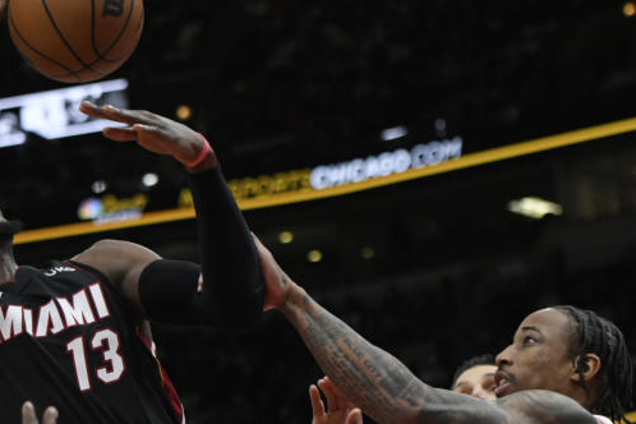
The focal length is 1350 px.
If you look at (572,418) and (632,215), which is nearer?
(572,418)

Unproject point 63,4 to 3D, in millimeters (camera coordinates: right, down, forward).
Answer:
(-809, -660, 4285)

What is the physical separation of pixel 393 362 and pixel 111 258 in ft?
2.93

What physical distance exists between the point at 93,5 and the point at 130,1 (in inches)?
6.7

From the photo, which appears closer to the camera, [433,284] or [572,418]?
[572,418]

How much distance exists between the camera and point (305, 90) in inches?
950

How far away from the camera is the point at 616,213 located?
79.2 feet

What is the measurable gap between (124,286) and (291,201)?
60.5 ft

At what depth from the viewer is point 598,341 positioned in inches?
174

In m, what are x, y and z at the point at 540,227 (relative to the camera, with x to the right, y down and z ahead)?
(3.85, 0.28, 23.79)

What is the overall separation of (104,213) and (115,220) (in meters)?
0.29

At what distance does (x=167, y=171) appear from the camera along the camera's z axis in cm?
2320

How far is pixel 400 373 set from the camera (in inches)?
156

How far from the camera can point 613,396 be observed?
4.56 metres

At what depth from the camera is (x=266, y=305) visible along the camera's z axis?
12.4ft

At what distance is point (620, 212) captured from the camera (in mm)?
24186

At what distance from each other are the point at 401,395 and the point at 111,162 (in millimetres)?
20531

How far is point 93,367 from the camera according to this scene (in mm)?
3766

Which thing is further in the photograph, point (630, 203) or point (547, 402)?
point (630, 203)

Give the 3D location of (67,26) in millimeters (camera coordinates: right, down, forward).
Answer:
(-796, -590, 4279)

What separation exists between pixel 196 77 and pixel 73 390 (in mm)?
21382
